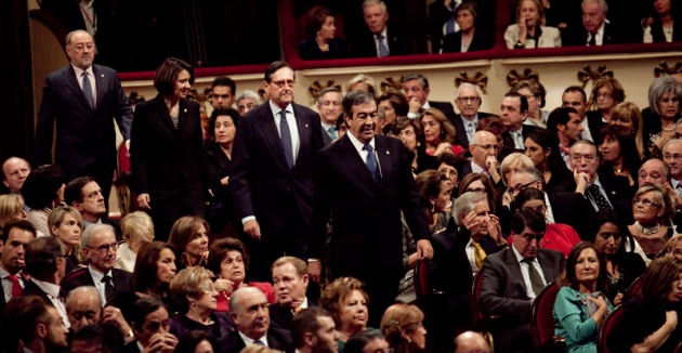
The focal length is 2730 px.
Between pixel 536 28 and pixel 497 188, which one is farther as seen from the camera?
pixel 536 28

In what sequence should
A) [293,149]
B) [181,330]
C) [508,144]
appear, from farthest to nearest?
[508,144], [293,149], [181,330]

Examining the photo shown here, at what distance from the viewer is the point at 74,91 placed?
687 inches

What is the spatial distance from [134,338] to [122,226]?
2744 mm

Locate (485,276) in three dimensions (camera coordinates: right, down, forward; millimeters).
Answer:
(768, 532, 14520)

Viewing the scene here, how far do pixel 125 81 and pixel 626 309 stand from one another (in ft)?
28.7

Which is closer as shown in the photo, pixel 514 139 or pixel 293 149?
pixel 293 149

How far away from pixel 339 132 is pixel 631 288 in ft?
12.8

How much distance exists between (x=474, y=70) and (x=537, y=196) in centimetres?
643

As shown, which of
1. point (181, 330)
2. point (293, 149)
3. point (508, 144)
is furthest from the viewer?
point (508, 144)

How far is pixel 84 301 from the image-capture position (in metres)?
13.0

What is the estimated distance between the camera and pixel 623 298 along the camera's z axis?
1462cm

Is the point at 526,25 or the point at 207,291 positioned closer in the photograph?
the point at 207,291

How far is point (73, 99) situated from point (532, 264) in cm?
392

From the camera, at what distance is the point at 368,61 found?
868 inches

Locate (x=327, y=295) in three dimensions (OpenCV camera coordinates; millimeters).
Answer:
(-68, 592, 13641)

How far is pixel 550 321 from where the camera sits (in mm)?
13948

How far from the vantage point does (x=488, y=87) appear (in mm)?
22227

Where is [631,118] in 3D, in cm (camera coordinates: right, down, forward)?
(209, -42, 1966)

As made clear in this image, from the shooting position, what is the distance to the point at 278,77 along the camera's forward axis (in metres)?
15.9

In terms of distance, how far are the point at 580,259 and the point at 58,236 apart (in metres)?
2.97

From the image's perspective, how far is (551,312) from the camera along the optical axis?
14.0 metres

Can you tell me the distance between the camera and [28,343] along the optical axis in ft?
41.0
